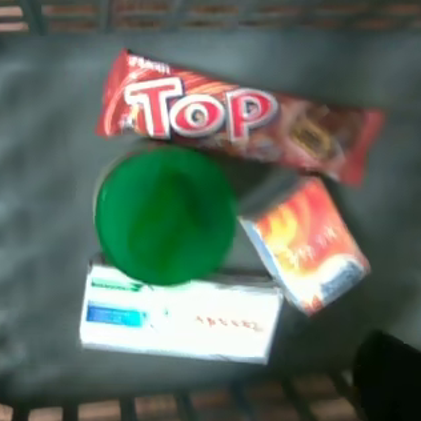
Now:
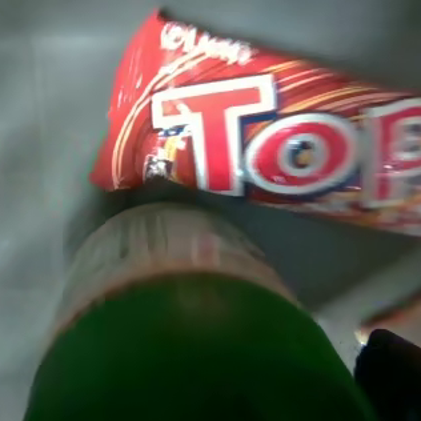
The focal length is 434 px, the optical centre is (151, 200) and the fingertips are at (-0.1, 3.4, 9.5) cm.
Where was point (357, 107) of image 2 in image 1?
[220, 91]
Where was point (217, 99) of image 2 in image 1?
[155, 89]
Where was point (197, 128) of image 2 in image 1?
[146, 103]
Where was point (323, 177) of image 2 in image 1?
[207, 126]
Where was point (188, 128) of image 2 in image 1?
[142, 103]
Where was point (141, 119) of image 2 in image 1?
[119, 98]
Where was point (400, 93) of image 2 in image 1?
[239, 85]
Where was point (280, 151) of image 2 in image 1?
[186, 113]
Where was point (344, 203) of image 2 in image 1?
[219, 139]
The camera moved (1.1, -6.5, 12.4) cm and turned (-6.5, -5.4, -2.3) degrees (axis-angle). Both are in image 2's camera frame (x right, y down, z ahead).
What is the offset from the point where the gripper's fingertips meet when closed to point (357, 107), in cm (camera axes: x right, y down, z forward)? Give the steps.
In image 1: (220, 91)
Lens distortion: small
Without the rotation = (220, 91) rotated by (6.5, 5.4, 2.3) degrees = (272, 38)
Parallax in x = 272 - 357 = -85 px
Pixels from centre = 272 - 151 = 121 px
Depth = (focal length * move right - pixels from centre * move ahead) / parallax = (434 * 1.1 - 121 * 12.4) / (-85) = (477.4 - 1500.4) / (-85) = -1023 / (-85) = 12.0 cm
Right of the camera = (x - centre x) * depth / focal length = (357 - 151) * 12.0 / 434 = 5.7 cm
Down from the camera = (y - centre y) * depth / focal length = (107 - 200) * 12.0 / 434 = -2.6 cm
From the fingertips = (right, down, depth) - fingertips = (5.7, -2.6, 12.0) - (-0.1, 3.4, 9.5) = (5.8, -6.0, 2.5) cm
Is that point where the fingertips would close? no
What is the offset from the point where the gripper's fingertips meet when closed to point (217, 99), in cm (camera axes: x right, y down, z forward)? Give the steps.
In image 1: (155, 89)
Lens distortion: small
Without the rotation = (155, 89) rotated by (6.5, 5.4, 2.3) degrees = (203, 35)
Parallax in y = 35 - 99 = -64 px
Pixels from centre = 35 - 200 = -165 px
Depth = (focal length * move down - pixels from centre * move ahead) / parallax = (434 * (-6.5) - (-165) * 12.4) / (-64) = (-2821 - (-2046)) / (-64) = -775 / (-64) = 12.1 cm
Right of the camera = (x - centre x) * depth / focal length = (217 - 151) * 12.1 / 434 = 1.8 cm
Down from the camera = (y - centre y) * depth / focal length = (99 - 200) * 12.1 / 434 = -2.8 cm
From the fingertips = (right, down, depth) - fingertips = (1.8, -2.8, 12.1) - (-0.1, 3.4, 9.5) = (1.9, -6.2, 2.6) cm
Is that point where the fingertips would close? no
